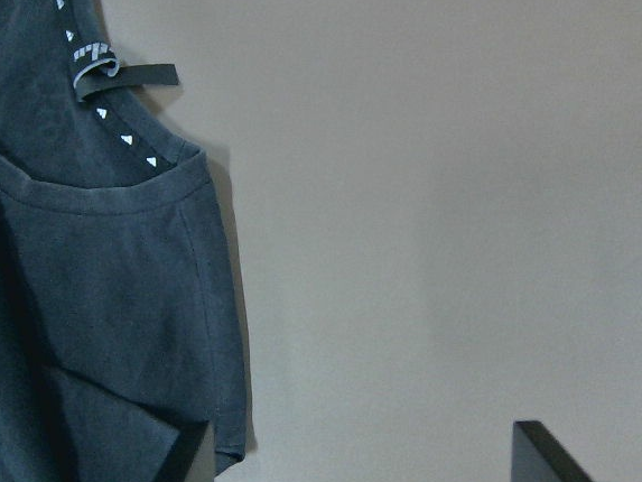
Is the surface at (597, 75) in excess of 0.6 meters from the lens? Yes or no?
no
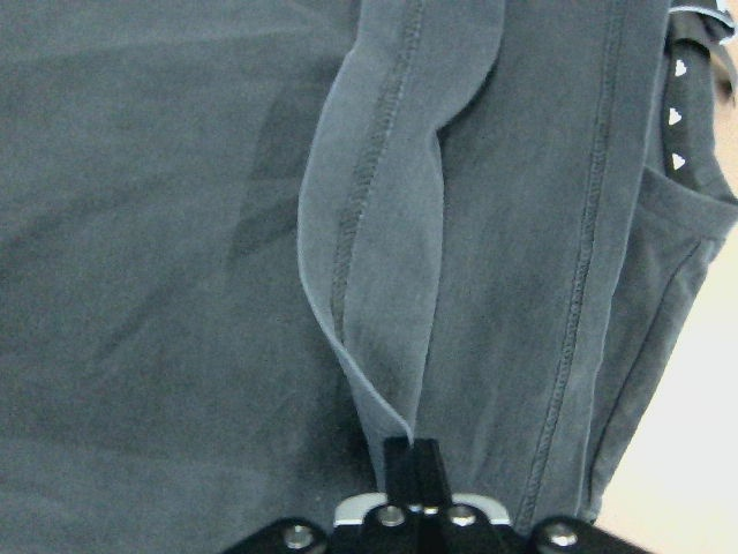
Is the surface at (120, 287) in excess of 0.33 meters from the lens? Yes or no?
no
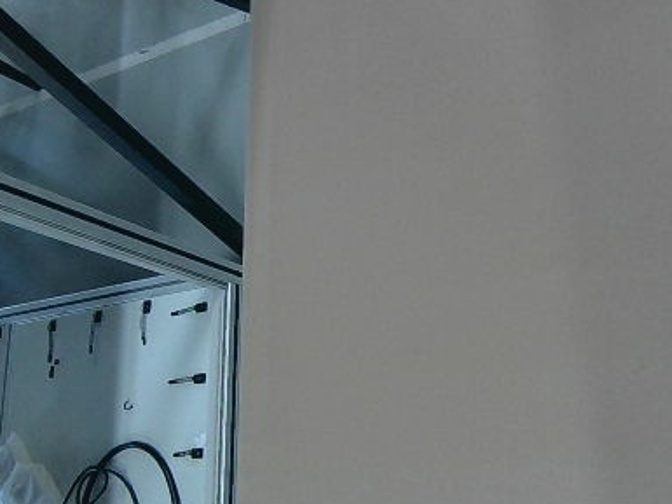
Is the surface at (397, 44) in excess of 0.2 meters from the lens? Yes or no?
yes
